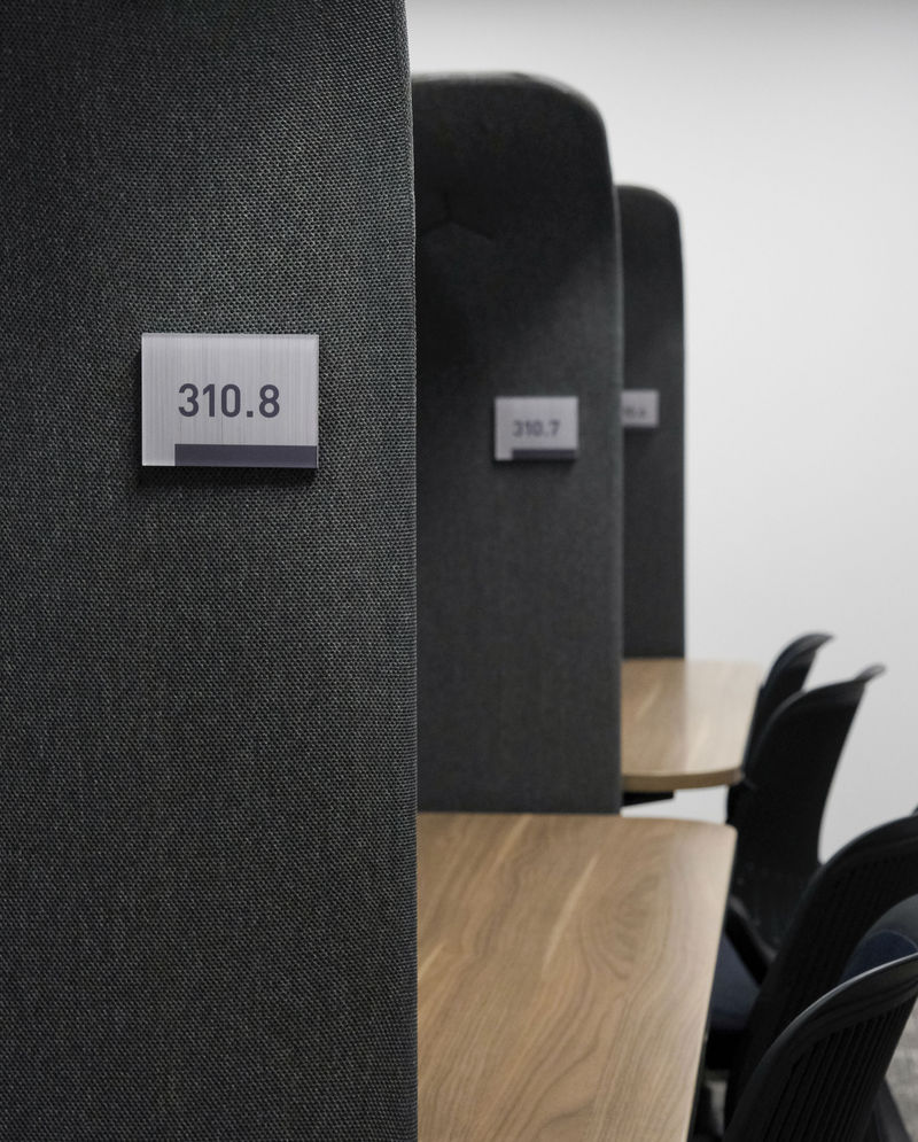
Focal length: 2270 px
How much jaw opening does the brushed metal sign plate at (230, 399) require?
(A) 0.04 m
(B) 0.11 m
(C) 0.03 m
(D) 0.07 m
B

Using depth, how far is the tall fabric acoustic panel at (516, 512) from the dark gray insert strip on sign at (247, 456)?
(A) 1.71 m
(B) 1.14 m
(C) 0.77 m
B

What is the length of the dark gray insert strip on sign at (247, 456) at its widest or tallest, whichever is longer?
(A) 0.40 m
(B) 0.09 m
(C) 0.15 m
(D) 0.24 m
B

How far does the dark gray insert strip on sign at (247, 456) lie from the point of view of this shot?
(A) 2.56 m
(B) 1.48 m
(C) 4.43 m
B

